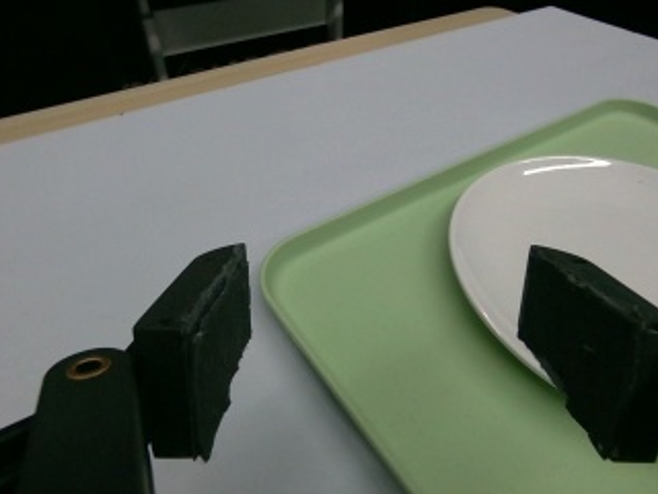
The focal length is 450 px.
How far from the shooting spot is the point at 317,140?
36.3 cm

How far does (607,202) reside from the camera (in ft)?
0.96

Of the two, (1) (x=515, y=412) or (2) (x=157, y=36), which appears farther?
(2) (x=157, y=36)

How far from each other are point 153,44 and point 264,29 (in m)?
0.40

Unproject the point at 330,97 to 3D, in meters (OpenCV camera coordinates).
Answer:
(0.001, -0.139, 0.415)

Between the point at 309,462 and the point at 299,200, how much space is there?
17.4cm

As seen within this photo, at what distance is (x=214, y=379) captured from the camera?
0.255 feet

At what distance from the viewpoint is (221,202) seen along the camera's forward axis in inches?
12.16

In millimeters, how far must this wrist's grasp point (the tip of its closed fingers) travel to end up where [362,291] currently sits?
134

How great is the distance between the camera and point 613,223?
0.28 metres

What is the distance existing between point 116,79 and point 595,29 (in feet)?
4.56

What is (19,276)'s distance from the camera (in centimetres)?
26.3

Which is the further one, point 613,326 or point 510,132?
point 510,132

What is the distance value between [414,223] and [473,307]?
8.0 cm

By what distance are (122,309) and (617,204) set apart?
0.32 metres

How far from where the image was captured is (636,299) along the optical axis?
7.4 centimetres

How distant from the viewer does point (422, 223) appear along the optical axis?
0.28 metres

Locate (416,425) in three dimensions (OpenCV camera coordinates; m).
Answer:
(0.038, 0.077, 0.192)

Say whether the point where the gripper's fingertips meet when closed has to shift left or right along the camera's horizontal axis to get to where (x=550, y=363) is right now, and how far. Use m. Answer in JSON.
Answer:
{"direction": "right", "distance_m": 0.030}

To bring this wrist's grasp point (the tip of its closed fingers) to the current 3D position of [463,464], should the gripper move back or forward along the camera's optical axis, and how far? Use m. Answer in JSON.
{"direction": "forward", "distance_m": 0.067}

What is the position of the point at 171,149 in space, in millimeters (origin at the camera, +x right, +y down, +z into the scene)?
(-123, -76, 355)

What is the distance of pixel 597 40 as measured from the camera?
0.53 metres

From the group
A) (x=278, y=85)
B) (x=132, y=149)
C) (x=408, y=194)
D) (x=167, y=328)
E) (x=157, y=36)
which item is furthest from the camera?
(x=157, y=36)

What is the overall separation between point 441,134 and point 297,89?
147 millimetres

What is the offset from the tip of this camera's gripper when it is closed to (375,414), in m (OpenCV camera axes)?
(0.006, 0.066, 0.082)

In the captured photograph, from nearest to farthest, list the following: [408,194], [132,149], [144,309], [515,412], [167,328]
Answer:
[167,328] < [515,412] < [144,309] < [408,194] < [132,149]

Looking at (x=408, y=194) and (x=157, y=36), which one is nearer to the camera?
(x=408, y=194)
